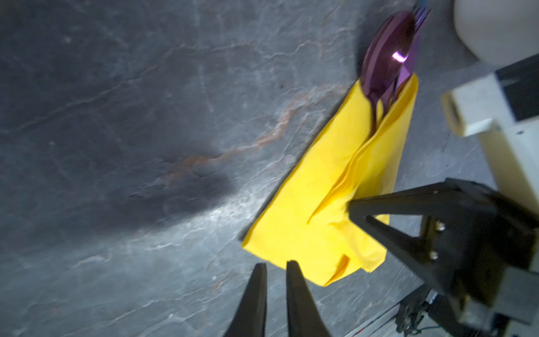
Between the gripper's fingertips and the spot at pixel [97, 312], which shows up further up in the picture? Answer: The gripper's fingertips
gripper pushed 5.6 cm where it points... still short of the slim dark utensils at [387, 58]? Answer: Yes
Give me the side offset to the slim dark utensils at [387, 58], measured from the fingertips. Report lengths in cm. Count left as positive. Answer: -8.3
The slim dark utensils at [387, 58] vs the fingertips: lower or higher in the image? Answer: Higher
